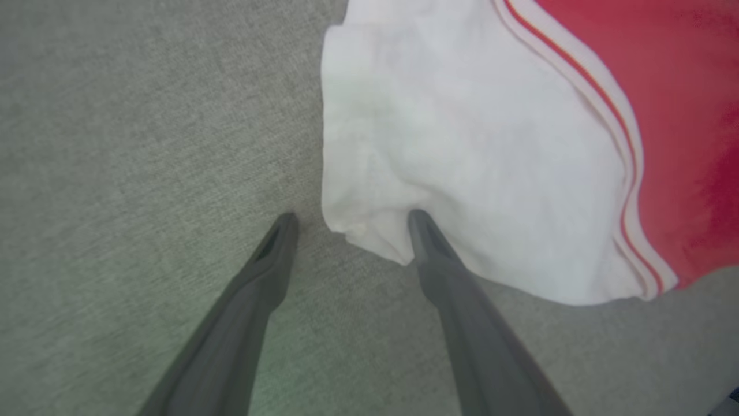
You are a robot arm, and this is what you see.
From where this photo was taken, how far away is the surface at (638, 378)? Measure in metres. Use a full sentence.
In this image, the depth of the surface at (638, 378) is roughly 0.111 meters.
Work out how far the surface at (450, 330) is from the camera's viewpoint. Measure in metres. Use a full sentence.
The camera's distance to the surface at (450, 330) comes out to 0.070 meters.
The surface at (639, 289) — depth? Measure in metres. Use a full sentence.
In camera coordinates, the surface at (639, 289) has a depth of 0.108 meters.
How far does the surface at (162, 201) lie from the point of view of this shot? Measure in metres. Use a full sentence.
The surface at (162, 201) lies at roughly 0.101 meters from the camera.
